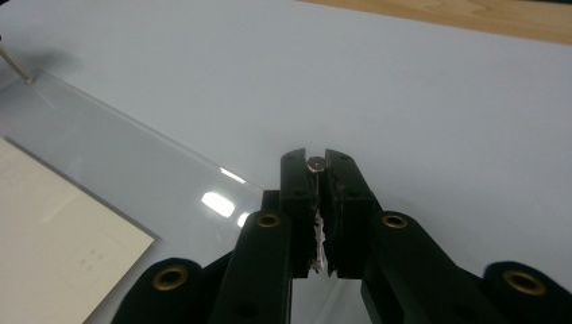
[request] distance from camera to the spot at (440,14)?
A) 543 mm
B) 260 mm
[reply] B
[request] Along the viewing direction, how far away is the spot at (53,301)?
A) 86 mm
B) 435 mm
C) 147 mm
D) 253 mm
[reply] C
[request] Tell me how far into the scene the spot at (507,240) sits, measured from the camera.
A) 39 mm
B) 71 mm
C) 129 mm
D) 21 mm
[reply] C
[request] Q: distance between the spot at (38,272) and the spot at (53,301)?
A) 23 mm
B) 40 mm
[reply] A
